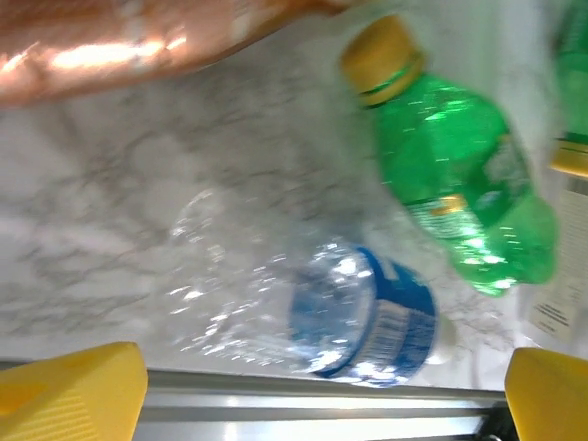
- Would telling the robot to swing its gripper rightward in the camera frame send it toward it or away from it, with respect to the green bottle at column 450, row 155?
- toward it
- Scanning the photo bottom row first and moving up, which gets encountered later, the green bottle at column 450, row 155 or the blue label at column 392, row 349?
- the green bottle
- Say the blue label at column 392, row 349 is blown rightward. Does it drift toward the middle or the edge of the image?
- the edge
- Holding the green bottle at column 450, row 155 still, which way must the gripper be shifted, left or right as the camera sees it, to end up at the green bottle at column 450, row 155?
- right
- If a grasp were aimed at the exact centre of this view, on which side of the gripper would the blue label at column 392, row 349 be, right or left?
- right
